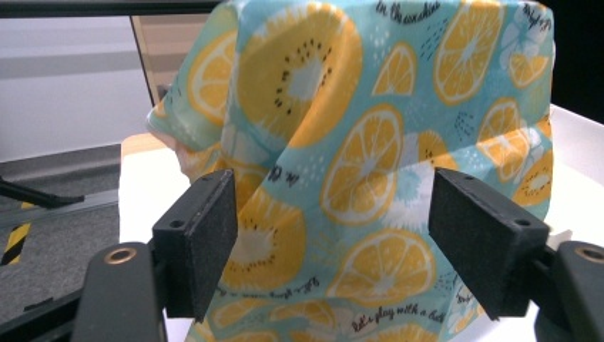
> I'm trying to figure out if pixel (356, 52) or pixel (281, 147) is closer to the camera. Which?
Pretty sure it's pixel (356, 52).
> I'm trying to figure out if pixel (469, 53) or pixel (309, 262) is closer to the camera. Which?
Pretty sure it's pixel (309, 262).
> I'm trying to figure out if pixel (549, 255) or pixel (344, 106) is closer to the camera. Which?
Pretty sure it's pixel (549, 255).
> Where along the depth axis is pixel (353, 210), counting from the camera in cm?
It's 12.8 centimeters away.
